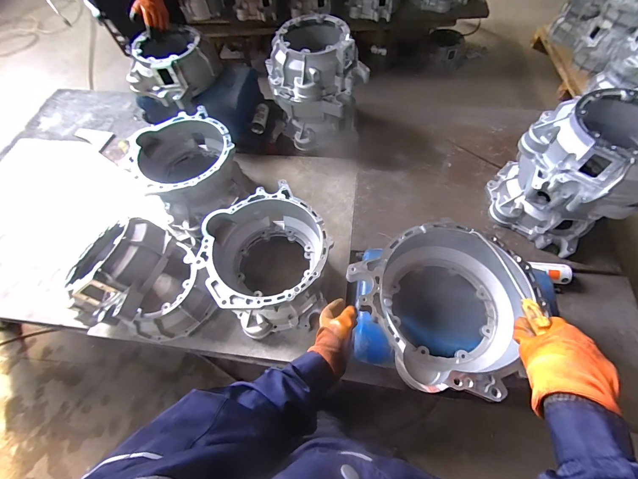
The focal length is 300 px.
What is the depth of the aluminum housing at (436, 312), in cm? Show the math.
Endpoints: (405, 230), (507, 395)
Actual size ≈ 41.3 cm
Size in pixels = √((507 - 405)² + (395 - 230)²) = 194 px
Depth = focal length × actual size / size in pixels = 300 × 41.3 / 194 = 63.9 cm
